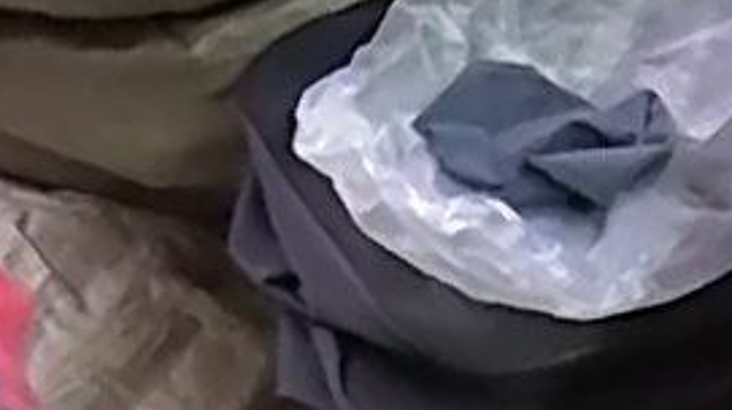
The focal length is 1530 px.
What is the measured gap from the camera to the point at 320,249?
3.278 feet

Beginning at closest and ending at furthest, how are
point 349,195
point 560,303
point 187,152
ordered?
point 560,303
point 349,195
point 187,152

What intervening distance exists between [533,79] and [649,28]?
0.102 metres

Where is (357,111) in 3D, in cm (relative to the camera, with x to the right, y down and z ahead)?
(-0.5, -6.4, 107.1)

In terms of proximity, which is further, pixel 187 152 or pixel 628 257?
pixel 187 152

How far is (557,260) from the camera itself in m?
0.948

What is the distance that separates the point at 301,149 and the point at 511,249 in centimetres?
21.8

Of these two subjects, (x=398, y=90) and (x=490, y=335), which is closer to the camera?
(x=490, y=335)

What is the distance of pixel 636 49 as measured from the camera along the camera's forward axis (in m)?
1.111

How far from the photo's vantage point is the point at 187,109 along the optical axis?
1.400 m

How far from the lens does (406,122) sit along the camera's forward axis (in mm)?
1064

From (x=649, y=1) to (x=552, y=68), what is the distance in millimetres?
88

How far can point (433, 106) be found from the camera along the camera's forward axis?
1.075m

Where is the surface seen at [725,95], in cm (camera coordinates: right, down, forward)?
(24.2, -7.4, 102.2)

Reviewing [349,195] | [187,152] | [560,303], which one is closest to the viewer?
[560,303]

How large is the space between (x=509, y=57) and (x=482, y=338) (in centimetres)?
28.6

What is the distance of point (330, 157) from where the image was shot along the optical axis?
1007 millimetres

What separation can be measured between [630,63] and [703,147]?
0.380 ft

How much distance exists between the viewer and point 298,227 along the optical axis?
1.026 m

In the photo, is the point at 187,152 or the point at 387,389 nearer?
the point at 387,389

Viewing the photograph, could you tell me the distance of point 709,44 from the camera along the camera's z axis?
105.9 cm

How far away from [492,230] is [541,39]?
0.305 meters

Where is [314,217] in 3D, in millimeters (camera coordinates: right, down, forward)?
(-33, 8, 1019)
